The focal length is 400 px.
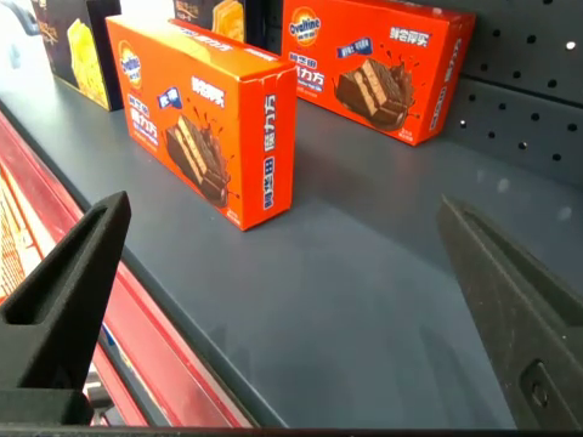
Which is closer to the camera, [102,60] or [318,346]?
[318,346]

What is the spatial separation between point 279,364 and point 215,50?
167 mm

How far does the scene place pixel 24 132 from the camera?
1.132 feet

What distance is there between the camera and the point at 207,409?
175 millimetres

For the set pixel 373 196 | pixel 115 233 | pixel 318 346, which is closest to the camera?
pixel 115 233

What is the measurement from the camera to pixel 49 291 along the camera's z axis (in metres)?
0.08

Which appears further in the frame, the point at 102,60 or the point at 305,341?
the point at 102,60

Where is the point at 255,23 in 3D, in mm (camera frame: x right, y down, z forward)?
(-42, -224, 453)

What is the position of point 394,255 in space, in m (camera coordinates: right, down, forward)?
(0.061, 0.022, 0.245)

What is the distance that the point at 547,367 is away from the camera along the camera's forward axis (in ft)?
0.27

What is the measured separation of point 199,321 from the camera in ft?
0.64

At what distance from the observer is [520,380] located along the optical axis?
90 millimetres

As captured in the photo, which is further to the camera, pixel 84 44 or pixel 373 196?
pixel 84 44

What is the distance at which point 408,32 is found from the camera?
1.042ft

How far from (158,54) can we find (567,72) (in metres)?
0.28

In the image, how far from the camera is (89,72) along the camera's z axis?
1.226ft

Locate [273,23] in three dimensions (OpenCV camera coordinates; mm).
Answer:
(-21, -227, 460)

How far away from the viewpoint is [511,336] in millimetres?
92

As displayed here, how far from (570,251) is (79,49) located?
1.420 ft

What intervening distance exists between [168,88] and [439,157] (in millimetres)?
229

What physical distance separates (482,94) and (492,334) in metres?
0.30

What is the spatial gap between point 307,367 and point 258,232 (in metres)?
0.10

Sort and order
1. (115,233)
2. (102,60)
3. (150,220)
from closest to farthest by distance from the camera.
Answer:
1. (115,233)
2. (150,220)
3. (102,60)
